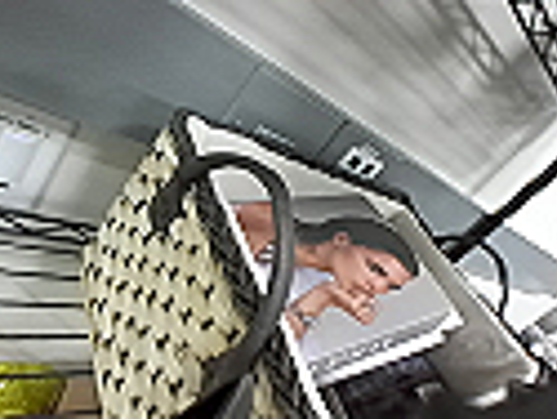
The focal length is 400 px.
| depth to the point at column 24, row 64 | 12.3 inches |
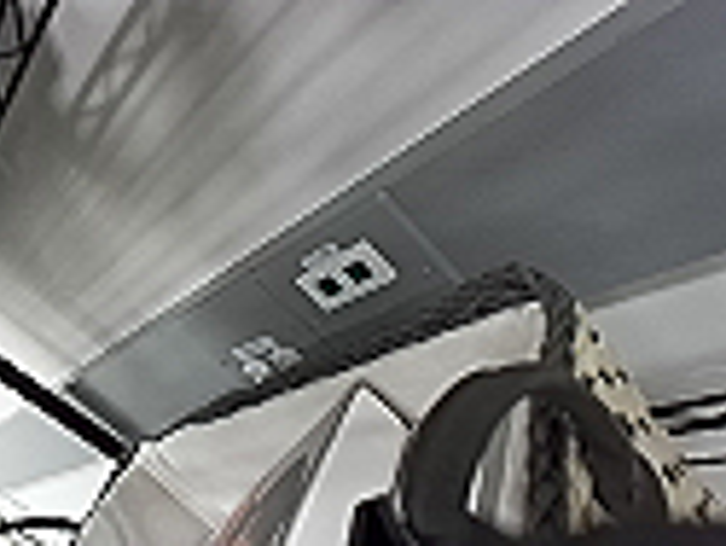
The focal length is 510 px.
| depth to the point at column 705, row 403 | 12.7 inches |
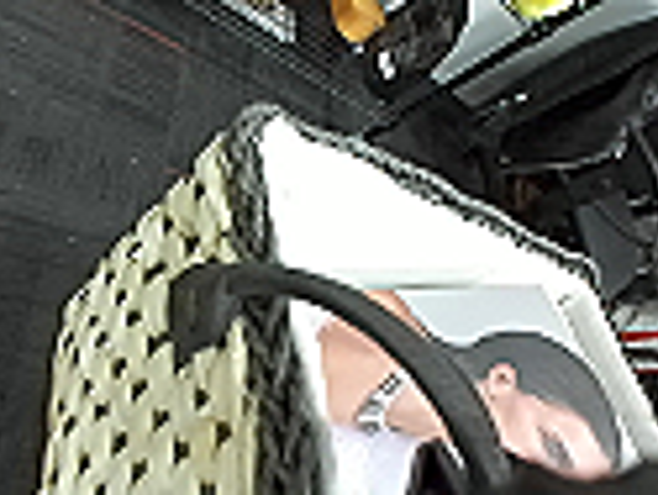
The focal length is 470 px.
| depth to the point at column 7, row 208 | 29.8 inches |
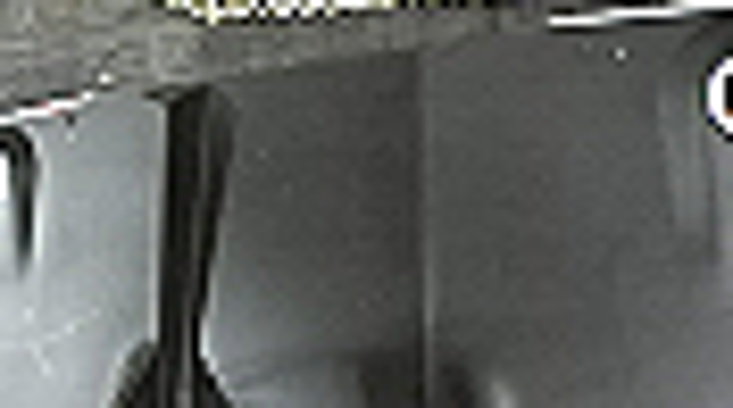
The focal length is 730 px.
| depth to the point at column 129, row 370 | 19.5 inches |
